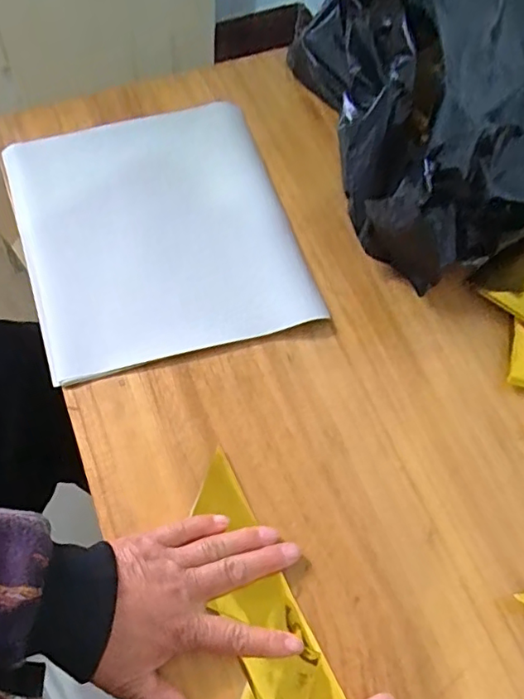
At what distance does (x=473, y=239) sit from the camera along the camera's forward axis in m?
0.498

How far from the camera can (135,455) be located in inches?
15.55

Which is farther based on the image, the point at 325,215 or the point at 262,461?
the point at 325,215

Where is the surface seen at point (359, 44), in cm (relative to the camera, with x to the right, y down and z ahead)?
(7.4, -24.6, 54.1)

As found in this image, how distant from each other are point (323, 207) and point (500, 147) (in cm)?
13.5

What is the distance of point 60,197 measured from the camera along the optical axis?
1.640 feet

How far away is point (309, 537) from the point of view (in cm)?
37.9

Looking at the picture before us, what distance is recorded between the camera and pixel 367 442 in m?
0.421

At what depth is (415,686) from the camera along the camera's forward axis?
33.8 centimetres

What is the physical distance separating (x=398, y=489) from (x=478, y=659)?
117 millimetres

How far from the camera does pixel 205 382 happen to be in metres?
0.429

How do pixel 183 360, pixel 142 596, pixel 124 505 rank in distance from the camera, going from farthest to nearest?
pixel 183 360
pixel 124 505
pixel 142 596

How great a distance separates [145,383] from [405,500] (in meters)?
0.206

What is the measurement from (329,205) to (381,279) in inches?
3.26

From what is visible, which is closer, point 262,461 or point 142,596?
point 142,596

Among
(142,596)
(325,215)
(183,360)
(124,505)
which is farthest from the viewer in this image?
(325,215)

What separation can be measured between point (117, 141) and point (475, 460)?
405 millimetres

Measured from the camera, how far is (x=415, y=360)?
468 mm

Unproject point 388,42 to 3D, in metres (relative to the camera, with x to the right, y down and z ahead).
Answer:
(0.091, -0.229, 0.506)

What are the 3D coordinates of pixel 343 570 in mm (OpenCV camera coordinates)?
(53, 152, 371)

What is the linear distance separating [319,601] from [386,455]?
0.117m

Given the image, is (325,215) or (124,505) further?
(325,215)

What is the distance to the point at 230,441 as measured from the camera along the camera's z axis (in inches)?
16.03
